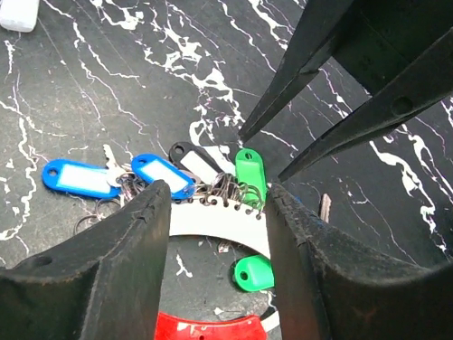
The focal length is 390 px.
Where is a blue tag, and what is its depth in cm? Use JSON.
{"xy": [73, 177], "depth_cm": 24.0}
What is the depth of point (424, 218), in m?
0.34
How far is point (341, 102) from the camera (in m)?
0.36
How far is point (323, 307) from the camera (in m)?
0.07
